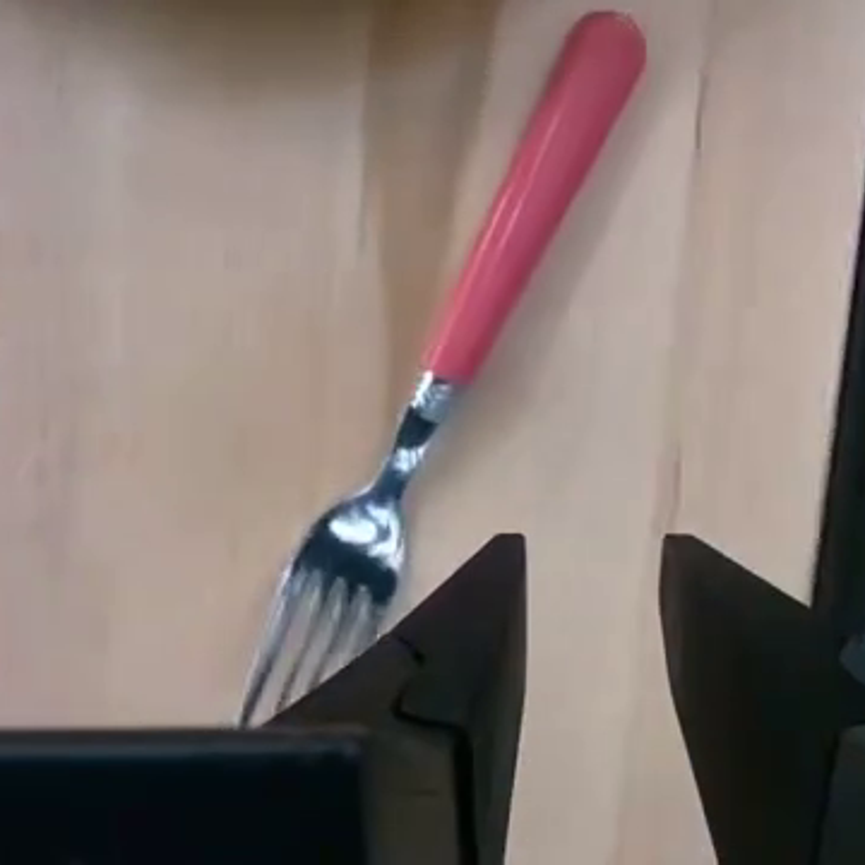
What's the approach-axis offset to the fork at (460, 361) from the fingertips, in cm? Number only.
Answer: 8.5
